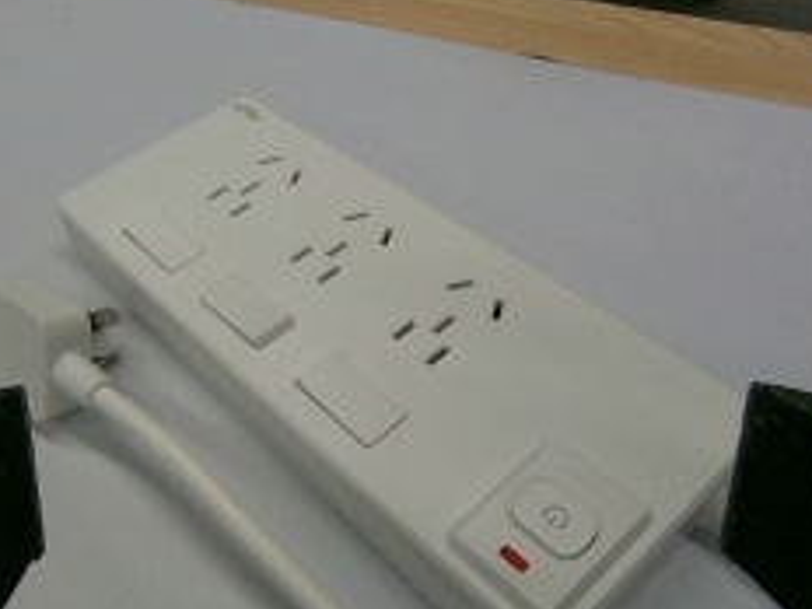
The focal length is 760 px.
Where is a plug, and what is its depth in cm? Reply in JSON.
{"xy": [40, 327], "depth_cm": 20.7}
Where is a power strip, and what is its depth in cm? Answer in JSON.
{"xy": [512, 439], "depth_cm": 18.3}
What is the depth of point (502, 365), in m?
0.198
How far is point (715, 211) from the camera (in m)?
0.261
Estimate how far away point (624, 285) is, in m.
0.244
